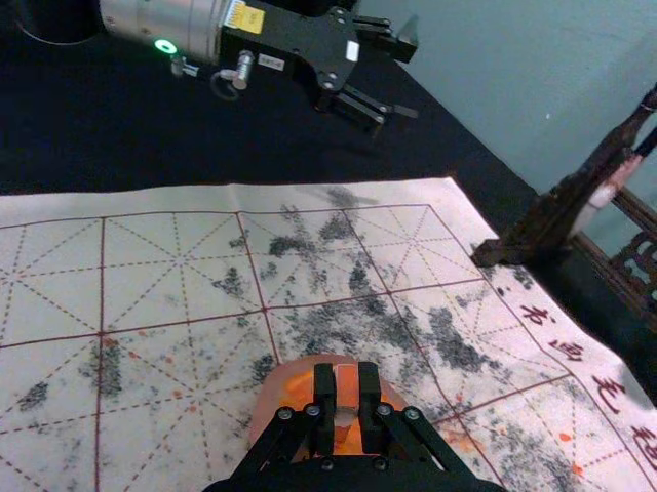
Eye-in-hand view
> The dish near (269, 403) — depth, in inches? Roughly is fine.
About 9 in.
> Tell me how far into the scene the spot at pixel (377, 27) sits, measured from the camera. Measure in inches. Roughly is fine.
It's about 12 in away.
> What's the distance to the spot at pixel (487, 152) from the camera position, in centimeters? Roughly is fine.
Around 53 cm.
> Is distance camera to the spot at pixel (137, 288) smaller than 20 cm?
no
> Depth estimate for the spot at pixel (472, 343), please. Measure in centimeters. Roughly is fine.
Close to 29 cm.
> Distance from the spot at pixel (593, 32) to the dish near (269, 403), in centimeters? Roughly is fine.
roughly 47 cm
